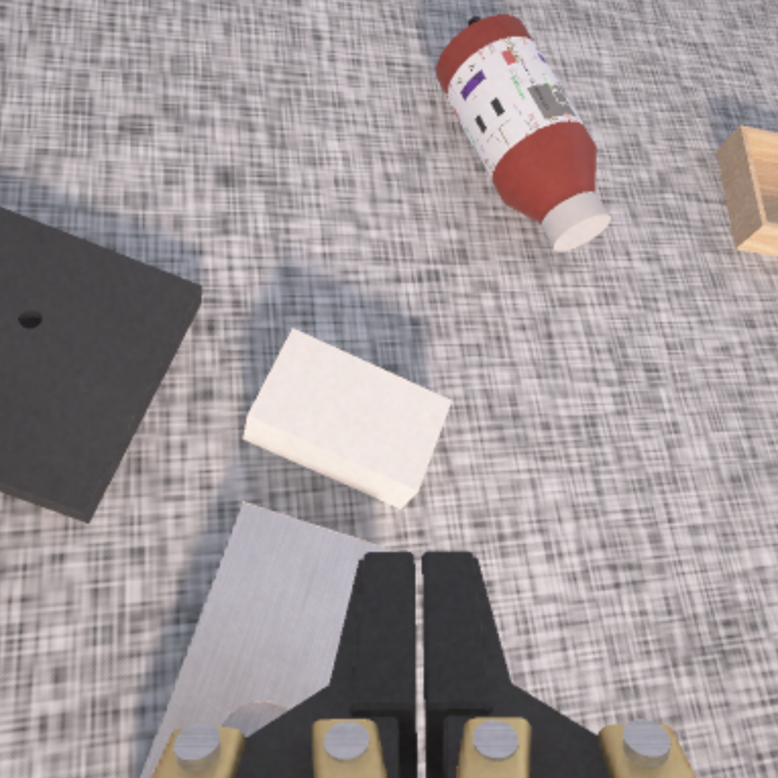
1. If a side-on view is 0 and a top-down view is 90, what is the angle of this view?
approximately 64 degrees
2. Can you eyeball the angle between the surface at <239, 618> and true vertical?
approximately 90 degrees
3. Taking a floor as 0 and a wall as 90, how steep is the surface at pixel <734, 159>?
approximately 90 degrees
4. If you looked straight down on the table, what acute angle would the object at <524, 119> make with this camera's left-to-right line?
approximately 66 degrees
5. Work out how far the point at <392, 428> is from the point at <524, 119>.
approximately 0.16m
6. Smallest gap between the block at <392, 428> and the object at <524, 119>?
approximately 0.10m
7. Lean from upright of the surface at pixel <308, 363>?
approximately 90 degrees
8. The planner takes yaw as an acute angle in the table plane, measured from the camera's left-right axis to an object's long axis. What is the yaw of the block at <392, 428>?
approximately 21 degrees
